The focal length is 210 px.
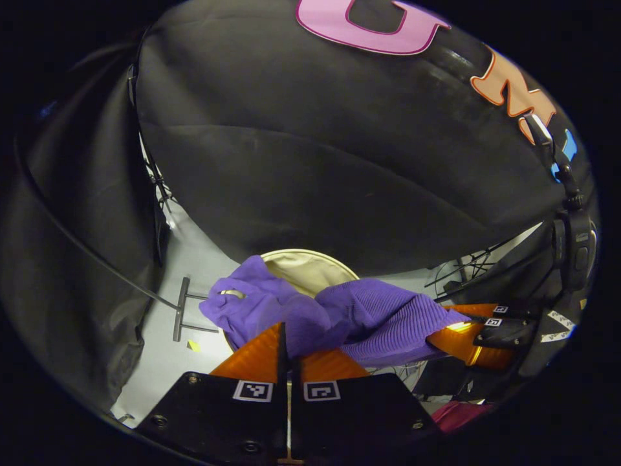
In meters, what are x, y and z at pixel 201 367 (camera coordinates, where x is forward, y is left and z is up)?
(0.461, 0.338, -0.491)

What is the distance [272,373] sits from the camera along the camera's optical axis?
7.2cm

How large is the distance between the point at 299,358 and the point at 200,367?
64.9cm

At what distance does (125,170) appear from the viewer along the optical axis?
301 mm

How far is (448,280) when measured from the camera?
45.93 inches

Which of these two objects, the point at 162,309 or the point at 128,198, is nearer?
the point at 128,198

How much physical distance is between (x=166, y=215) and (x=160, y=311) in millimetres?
403

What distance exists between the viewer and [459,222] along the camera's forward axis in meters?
0.498

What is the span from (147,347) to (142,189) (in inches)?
22.56

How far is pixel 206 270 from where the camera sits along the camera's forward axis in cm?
62.5

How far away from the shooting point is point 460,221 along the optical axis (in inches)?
19.34

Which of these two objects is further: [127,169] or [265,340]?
[127,169]

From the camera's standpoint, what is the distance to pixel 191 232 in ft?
2.193

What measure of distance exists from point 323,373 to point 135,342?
2.283 feet

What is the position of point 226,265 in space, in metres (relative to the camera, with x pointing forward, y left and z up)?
(0.663, 0.288, -0.126)

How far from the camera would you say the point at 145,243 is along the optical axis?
1.421ft

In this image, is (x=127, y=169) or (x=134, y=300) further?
(x=134, y=300)
